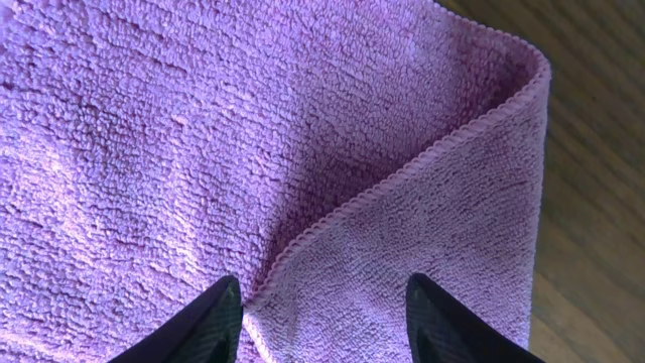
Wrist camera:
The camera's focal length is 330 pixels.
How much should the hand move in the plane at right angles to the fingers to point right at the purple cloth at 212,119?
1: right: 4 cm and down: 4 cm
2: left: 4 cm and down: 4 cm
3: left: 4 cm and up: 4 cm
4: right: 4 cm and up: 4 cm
3: left: 4 cm and up: 4 cm
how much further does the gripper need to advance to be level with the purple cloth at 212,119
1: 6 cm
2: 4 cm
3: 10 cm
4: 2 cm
2: 4 cm
